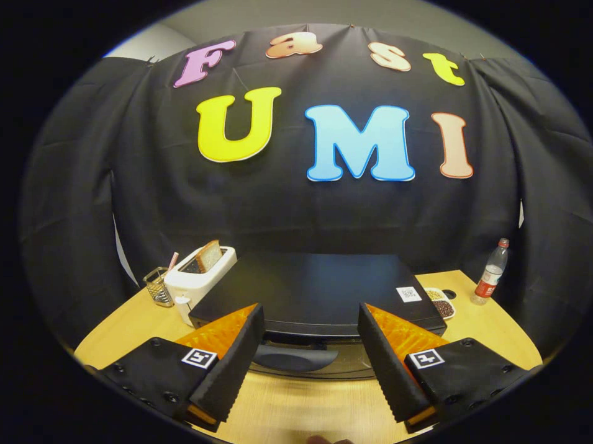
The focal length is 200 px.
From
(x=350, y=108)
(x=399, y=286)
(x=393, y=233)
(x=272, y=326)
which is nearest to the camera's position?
(x=272, y=326)

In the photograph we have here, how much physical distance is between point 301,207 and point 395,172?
0.323 m

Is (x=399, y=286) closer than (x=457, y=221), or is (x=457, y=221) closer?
(x=399, y=286)

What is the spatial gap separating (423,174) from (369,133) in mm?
237

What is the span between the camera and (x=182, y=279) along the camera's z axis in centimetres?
34.0

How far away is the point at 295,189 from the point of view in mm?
592

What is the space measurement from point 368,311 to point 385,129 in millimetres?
612

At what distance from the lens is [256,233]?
634 millimetres

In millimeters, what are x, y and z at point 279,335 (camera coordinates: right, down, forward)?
(-22, 140, 182)

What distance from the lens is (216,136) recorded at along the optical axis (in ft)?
1.858

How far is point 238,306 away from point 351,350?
153 mm

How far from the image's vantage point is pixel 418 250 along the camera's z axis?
0.605m

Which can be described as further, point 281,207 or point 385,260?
point 281,207

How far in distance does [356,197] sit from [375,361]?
1.807ft

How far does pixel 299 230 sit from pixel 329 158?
10.64 inches

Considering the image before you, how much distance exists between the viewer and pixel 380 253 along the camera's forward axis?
61.8cm

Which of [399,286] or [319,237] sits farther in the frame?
[319,237]

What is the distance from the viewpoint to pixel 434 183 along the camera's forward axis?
54.1 cm

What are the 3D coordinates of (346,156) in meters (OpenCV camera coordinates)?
(0.144, -0.225, 0.554)

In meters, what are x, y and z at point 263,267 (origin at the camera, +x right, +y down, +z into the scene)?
(-0.060, 0.092, 0.345)

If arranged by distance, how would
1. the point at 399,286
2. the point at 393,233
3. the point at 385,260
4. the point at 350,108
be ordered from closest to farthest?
the point at 399,286, the point at 385,260, the point at 350,108, the point at 393,233

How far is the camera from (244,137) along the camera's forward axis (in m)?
0.565

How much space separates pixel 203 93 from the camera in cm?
52.4
